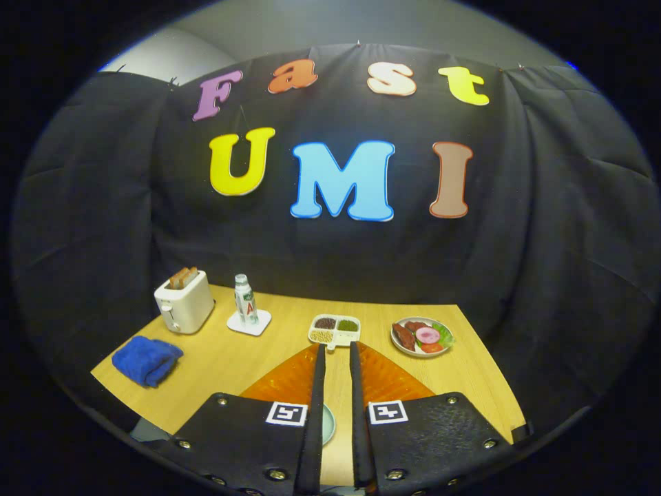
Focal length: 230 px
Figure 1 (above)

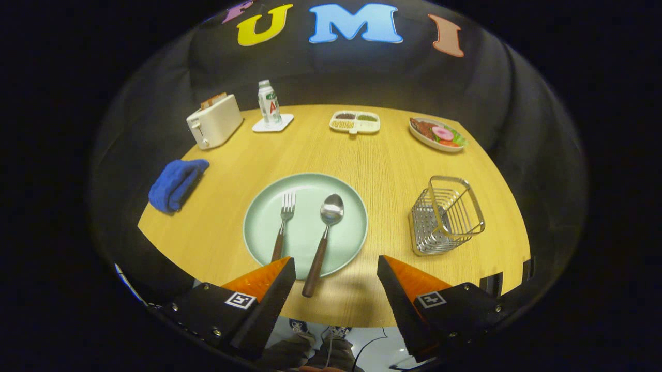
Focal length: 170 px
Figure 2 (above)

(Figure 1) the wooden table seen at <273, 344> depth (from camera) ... 579 millimeters
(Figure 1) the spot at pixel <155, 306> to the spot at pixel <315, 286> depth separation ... 139 millimeters
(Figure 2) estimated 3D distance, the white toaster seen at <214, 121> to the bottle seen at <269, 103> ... 192 millimeters
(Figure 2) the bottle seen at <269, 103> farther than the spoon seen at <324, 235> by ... 189 millimeters
